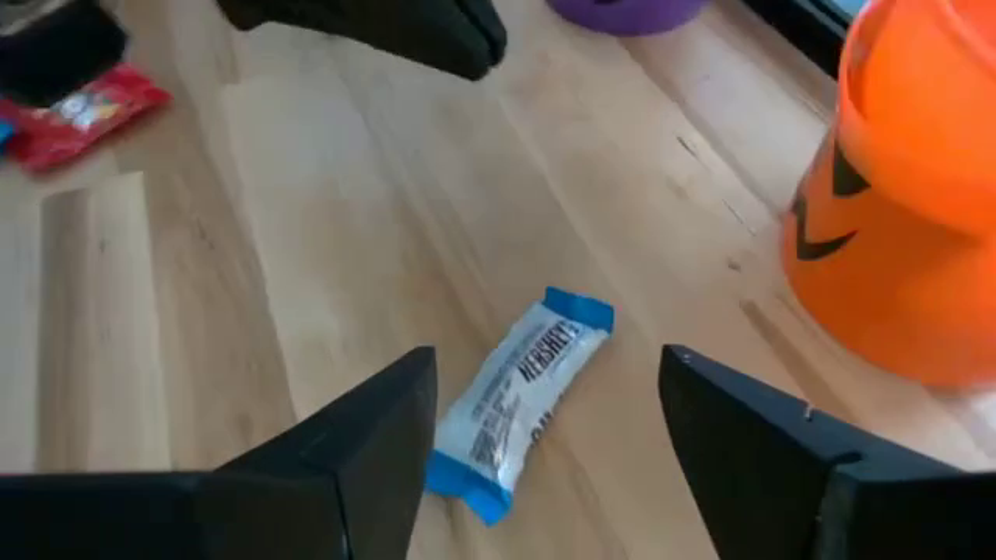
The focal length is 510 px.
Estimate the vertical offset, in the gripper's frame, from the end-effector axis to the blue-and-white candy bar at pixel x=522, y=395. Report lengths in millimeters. 42 down
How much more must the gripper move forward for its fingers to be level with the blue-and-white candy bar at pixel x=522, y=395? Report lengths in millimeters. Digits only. 52
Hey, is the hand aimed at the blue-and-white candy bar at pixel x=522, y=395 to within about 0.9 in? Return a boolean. false
